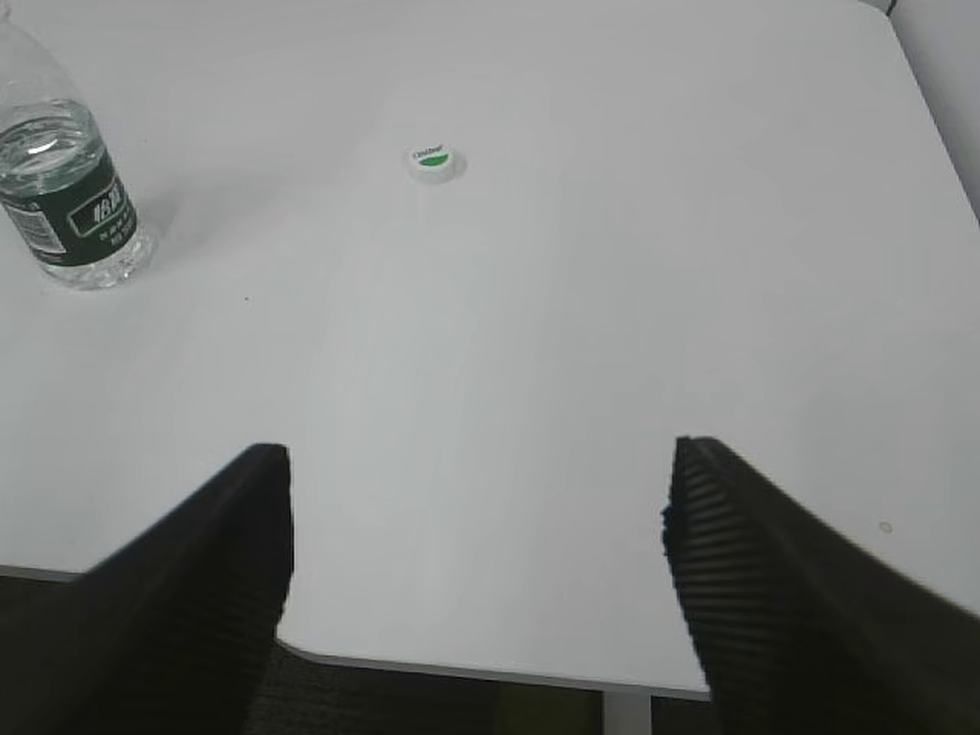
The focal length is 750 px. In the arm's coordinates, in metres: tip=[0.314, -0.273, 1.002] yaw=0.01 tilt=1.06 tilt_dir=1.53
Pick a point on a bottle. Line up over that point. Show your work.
Bottle: at (66, 182)
Where the gripper would land: below the image
Offset right in the image ≈ -0.190 m
Offset up in the image ≈ 0.242 m
Image right, in the arm's axes = (cos(yaw), sin(yaw)) = (cos(0.01), sin(0.01)) = (1.000, 0.010)
Image up, in the arm's axes = (-sin(yaw), cos(yaw)) = (-0.010, 1.000)
Move = offset right × image right + offset up × image up = -0.190 × (1.000, 0.010) + 0.242 × (-0.010, 1.000) = (-0.192, 0.240) m
New position = tip + move = (0.314, -0.273) + (-0.192, 0.240) = (0.122, -0.033) m
Distance to move = √((-0.192)² + 0.240²) = 0.307 m
Lined up before moving (within 0.02 m)? 0.307 ≥ 0.02, so no
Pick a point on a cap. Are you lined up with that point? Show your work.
Cap: at (432, 161)
Where the gripper would land: below the image
Offset right in the image ≈ -0.008 m
Offset up in the image ≈ 0.342 m
Image right, in the arm's axes = (cos(yaw), sin(yaw)) = (cos(0.01), sin(0.01)) = (1.000, 0.010)
Image up, in the arm's axes = (-sin(yaw), cos(yaw)) = (-0.010, 1.000)
Move = offset right × image right + offset up × image up = -0.008 × (1.000, 0.010) + 0.342 × (-0.010, 1.000) = (-0.011, 0.342) m
New position = tip + move = (0.314, -0.273) + (-0.011, 0.342) = (0.303, 0.069) m
Distance to move = √((-0.011)² + 0.342²) = 0.342 m
Lined up (within 0.02 m)? 0.342 ≥ 0.02, so no
